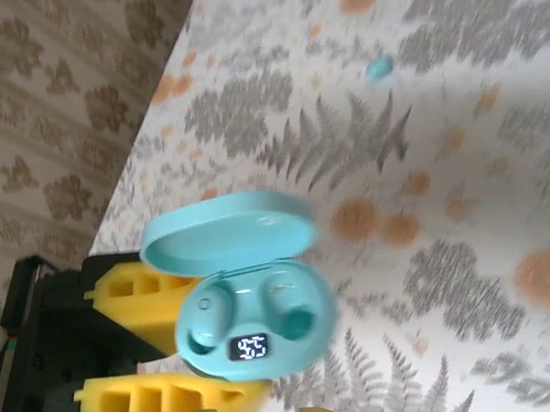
**Question:** Is the earbud at x=212, y=314 narrower than 2.4 cm or not? True or false?
**Answer:** True

**Question:** how far and which way, in camera directions (left/right, up/down, forward/back), is the earbud at x=212, y=314 from the charging case at x=236, y=241?
**Answer:** 0.8 cm to the left / 2.5 cm down / 0.3 cm forward

